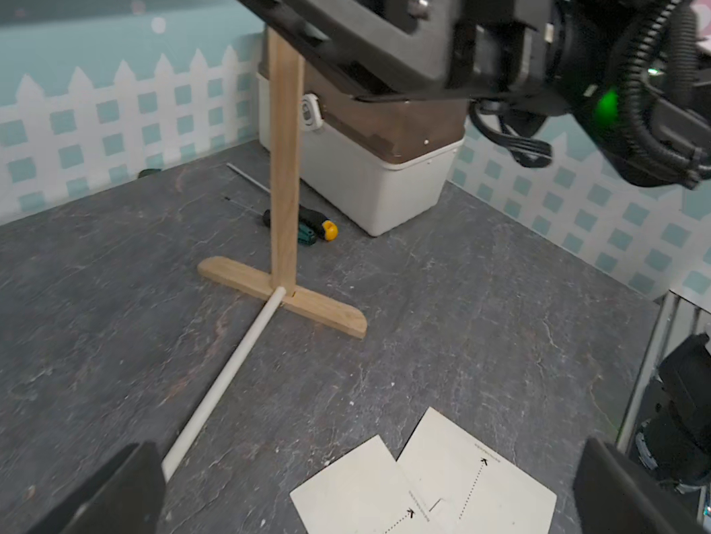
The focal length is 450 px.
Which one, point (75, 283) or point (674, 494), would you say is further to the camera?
point (75, 283)

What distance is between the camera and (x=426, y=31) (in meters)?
0.15

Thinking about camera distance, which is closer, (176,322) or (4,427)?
(4,427)

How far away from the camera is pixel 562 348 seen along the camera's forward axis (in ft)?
1.96

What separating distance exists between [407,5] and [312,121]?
517 millimetres

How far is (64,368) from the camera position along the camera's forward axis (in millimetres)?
464

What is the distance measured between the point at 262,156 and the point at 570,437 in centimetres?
60.9

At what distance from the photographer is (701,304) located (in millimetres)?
697

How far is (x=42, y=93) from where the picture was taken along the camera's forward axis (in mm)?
570

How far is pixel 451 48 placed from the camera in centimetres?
15.2

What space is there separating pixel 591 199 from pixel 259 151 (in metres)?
0.58

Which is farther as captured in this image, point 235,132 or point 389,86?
point 235,132

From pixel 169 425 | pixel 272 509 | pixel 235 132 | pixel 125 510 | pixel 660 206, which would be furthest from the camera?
pixel 235 132

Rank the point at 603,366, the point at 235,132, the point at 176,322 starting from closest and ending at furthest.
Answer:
the point at 176,322 < the point at 603,366 < the point at 235,132

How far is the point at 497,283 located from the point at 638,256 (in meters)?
0.26

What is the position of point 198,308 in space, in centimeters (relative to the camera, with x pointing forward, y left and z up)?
(54.5, 18.5, -4.2)

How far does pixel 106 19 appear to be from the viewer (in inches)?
22.80

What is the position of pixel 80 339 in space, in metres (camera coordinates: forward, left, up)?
(0.489, 0.287, -0.067)

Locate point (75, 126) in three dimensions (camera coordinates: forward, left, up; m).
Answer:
(0.625, 0.392, 0.188)

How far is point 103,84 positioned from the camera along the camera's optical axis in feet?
2.04

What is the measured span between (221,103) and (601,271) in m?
0.72

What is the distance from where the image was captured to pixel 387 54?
143 millimetres

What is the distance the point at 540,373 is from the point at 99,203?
0.62 meters
